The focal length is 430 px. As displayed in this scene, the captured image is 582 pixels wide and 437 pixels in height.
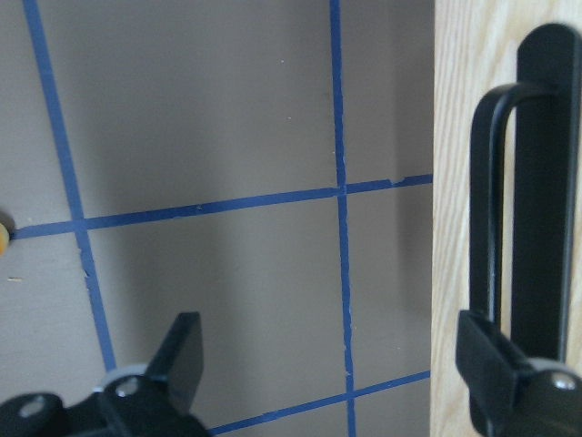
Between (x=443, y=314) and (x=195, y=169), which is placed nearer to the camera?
(x=443, y=314)

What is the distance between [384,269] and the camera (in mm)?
461

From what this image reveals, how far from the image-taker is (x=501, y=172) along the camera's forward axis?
0.579 feet

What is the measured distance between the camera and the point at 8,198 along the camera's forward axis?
1.115ft

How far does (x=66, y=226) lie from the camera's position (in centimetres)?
35.8

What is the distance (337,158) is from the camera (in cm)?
41.4

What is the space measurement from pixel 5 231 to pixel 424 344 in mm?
439

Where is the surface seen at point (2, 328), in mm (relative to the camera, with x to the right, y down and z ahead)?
(-254, 95, 362)

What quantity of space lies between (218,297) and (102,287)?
10.4cm

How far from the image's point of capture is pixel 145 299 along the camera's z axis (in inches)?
15.47

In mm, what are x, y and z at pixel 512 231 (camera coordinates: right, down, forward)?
(106, 7, 211)

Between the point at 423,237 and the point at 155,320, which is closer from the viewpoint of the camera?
the point at 155,320

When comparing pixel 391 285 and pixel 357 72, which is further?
pixel 391 285

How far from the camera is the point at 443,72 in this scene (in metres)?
0.267

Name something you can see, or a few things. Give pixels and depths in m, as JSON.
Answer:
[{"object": "handle", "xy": [536, 228], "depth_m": 0.199}]

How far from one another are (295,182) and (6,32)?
0.255m

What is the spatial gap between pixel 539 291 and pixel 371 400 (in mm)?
351

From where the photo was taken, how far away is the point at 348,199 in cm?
42.8
